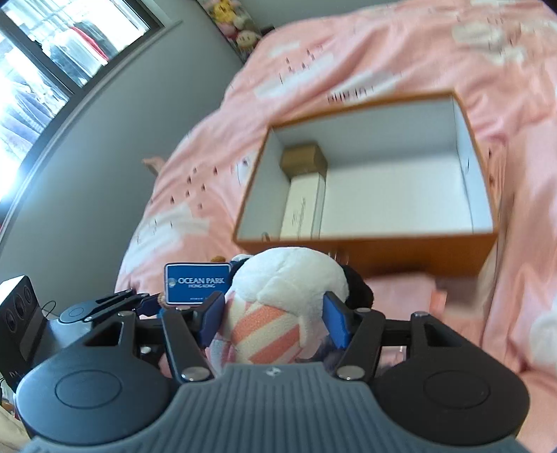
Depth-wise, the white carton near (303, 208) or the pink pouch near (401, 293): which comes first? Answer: The pink pouch
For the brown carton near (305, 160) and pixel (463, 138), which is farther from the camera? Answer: The brown carton near (305, 160)
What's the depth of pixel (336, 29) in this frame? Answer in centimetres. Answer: 69.6 cm
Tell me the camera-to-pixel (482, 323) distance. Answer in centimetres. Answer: 22.5 cm
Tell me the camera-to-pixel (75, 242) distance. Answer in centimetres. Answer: 104.9 cm
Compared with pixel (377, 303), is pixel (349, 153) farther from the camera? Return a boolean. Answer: True
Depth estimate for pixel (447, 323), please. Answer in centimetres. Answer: 24.9 cm
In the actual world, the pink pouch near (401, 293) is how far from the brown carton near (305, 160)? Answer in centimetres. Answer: 25.1 cm
